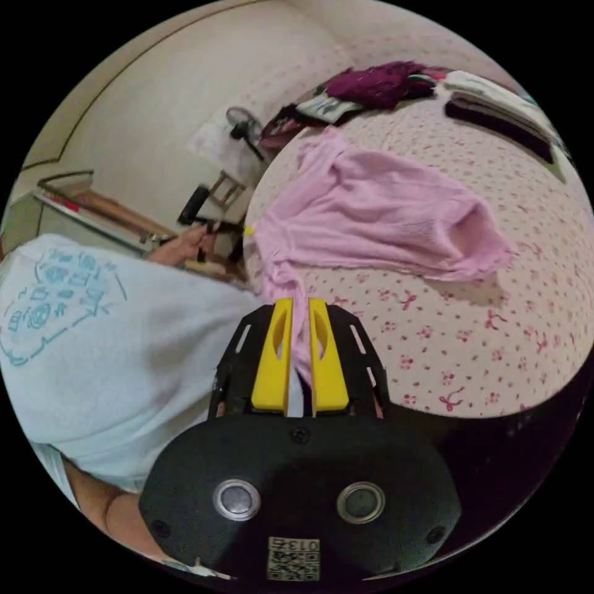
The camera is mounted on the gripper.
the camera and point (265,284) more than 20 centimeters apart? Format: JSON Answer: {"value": true}
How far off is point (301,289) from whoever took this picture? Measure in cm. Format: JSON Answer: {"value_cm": 34.2}
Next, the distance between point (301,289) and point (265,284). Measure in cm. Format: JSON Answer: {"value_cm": 11.7}
